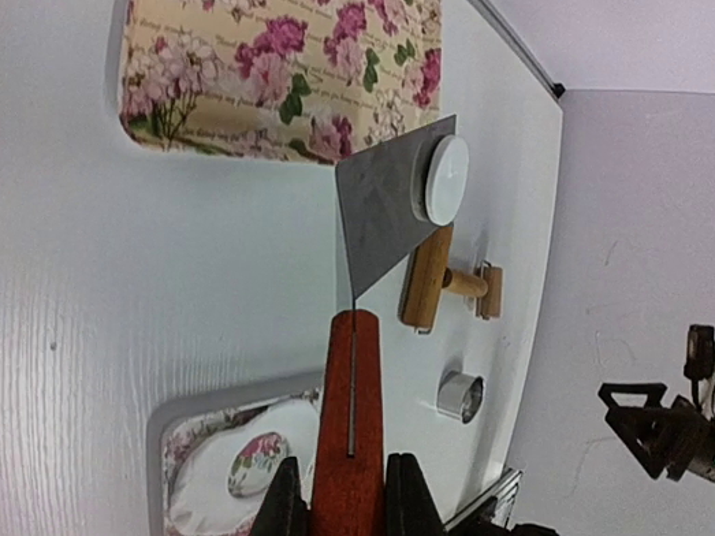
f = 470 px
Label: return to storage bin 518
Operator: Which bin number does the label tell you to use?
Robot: Bin 518
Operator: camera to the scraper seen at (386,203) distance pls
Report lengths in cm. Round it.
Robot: 21 centimeters.
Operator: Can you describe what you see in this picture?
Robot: A black gripper holds a scraper with a red handle and a grey metal blade over a white table with flowered trays, wooden-handled tools, a small metal cylinder and a round white object.
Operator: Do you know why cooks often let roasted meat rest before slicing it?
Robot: Resting helps the meat hold on to more of its juices when it is cut.
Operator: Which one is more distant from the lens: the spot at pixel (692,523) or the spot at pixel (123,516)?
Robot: The spot at pixel (692,523).
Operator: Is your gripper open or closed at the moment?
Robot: Closed on a tool's handle
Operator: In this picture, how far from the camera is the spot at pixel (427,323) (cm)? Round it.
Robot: 43 centimeters.
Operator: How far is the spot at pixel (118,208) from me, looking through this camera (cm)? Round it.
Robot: 22 centimeters.
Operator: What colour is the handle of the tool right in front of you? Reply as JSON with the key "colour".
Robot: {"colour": "red"}
